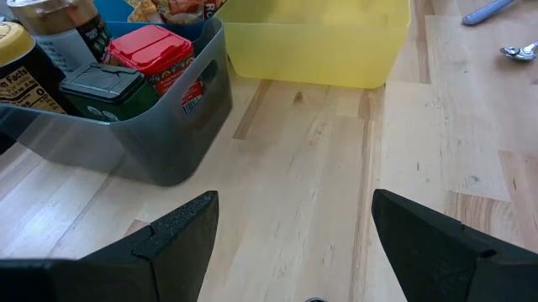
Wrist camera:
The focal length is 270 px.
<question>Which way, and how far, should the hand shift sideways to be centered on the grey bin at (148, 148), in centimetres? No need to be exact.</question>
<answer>9 cm to the left, roughly.</answer>
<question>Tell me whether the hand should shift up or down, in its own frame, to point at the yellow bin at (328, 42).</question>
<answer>Shift up.</answer>
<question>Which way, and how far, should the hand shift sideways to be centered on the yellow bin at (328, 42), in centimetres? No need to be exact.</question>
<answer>4 cm to the right, roughly.</answer>
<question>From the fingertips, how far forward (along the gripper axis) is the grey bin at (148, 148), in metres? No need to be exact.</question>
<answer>Around 0.08 m forward.</answer>
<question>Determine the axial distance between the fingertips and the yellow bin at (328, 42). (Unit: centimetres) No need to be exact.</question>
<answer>Still 17 cm.</answer>
